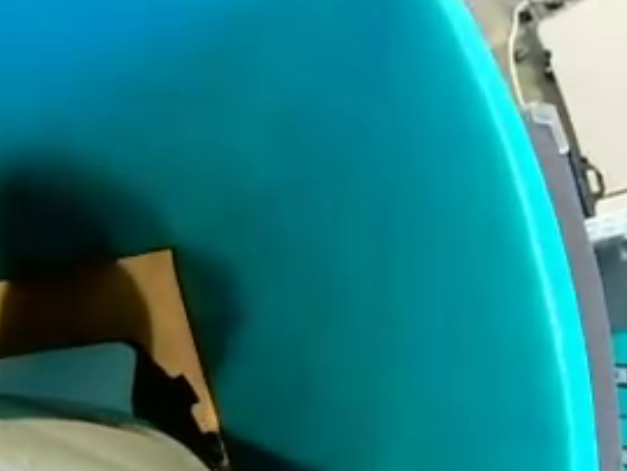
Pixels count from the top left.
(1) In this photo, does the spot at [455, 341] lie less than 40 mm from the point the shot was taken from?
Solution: no
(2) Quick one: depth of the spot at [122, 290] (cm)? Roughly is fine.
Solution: Approximately 16 cm.
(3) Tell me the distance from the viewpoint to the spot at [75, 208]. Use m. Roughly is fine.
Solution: Estimated at 0.11 m.
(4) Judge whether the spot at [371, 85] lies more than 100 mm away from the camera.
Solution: no
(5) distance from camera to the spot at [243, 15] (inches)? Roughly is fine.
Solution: 3 in or so.
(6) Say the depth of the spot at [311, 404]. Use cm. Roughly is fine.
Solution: It's about 11 cm away.
